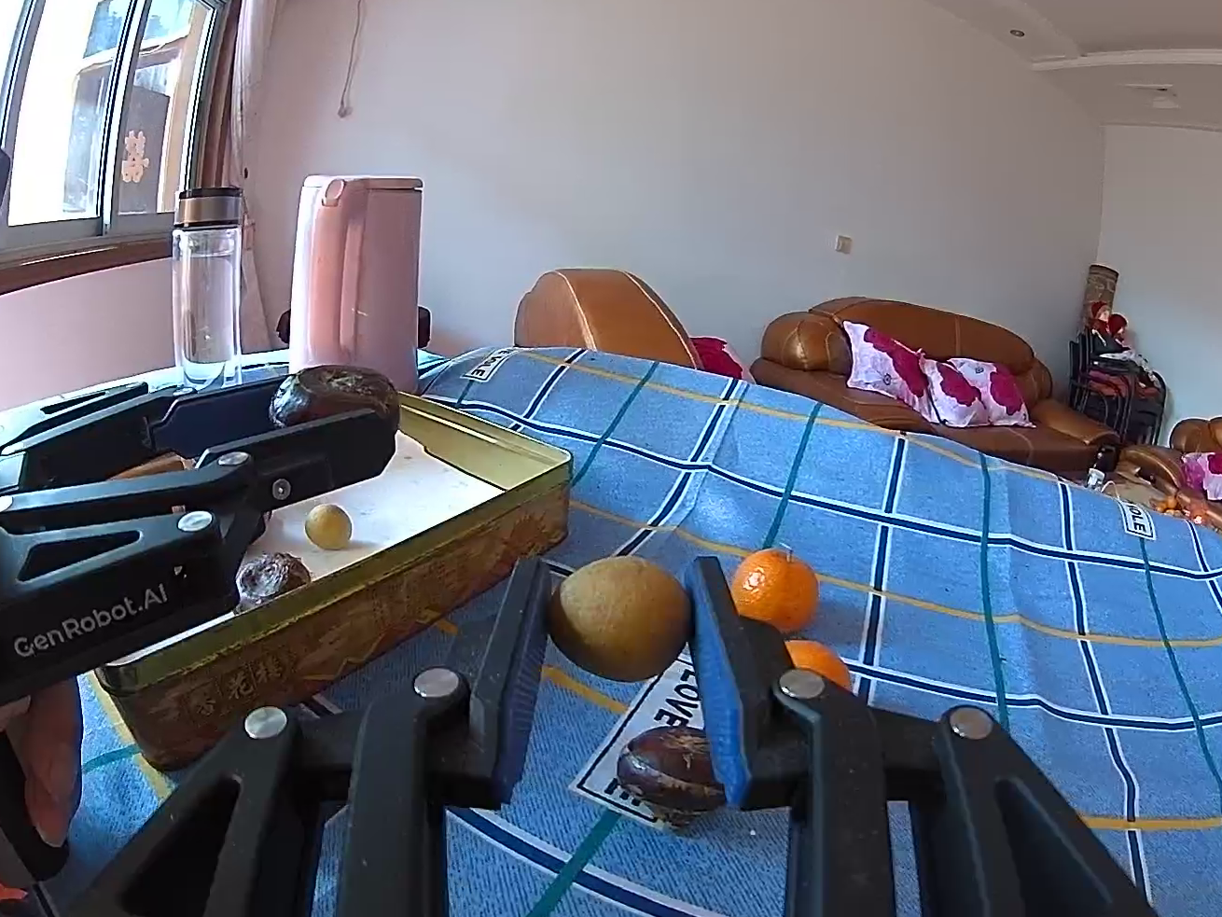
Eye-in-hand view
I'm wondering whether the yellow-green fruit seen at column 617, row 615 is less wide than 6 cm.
Yes.
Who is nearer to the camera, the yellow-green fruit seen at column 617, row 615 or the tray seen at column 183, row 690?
The yellow-green fruit.
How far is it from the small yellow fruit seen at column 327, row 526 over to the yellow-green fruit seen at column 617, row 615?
Around 24.1 cm.
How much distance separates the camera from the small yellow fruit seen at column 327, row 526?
Around 28.4 cm.
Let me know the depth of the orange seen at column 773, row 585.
Around 26.8 cm.
